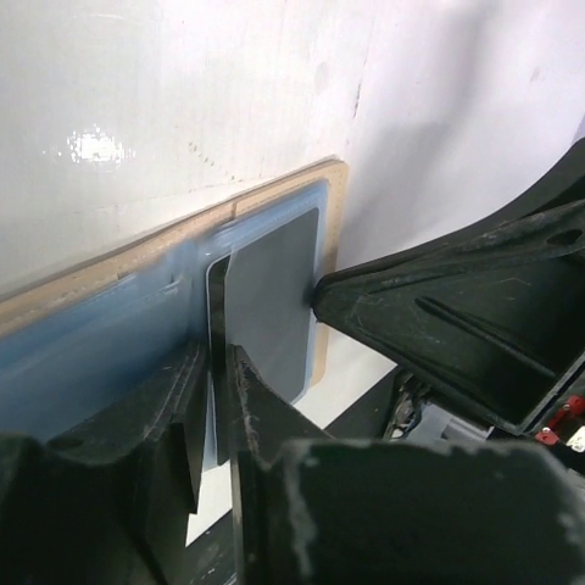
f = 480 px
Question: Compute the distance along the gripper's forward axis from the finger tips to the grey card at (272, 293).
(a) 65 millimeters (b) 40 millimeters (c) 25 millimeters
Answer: (c)

